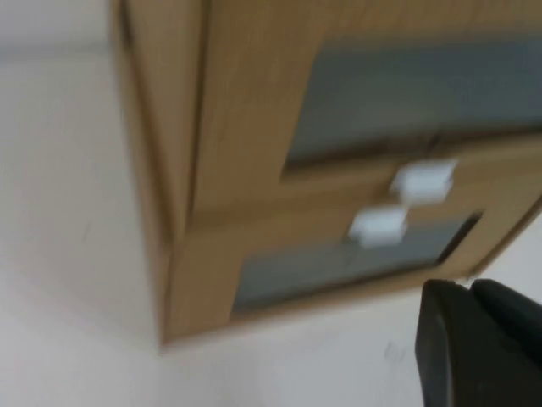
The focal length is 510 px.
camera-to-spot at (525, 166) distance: 32 centimetres.
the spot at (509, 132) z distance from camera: 30 centimetres.
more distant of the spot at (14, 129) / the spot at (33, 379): The spot at (14, 129).
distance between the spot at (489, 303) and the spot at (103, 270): 35 centimetres.
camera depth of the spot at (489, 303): 10 centimetres.
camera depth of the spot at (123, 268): 41 centimetres.
